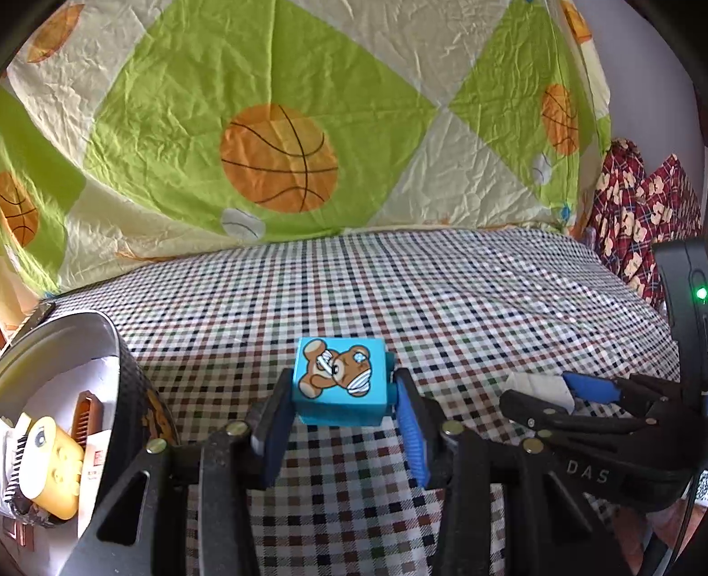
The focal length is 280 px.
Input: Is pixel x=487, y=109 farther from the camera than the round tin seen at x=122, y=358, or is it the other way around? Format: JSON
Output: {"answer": "pixel x=487, y=109"}
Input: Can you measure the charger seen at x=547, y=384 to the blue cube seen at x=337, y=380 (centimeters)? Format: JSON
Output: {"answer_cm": 15.6}
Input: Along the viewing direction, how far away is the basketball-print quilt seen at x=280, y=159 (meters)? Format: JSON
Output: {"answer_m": 0.326}
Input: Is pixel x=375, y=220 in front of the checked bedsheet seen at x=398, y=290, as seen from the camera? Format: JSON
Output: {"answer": false}
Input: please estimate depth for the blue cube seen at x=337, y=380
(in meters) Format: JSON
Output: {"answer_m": 0.105}
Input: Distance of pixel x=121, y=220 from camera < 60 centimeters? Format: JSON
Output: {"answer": true}
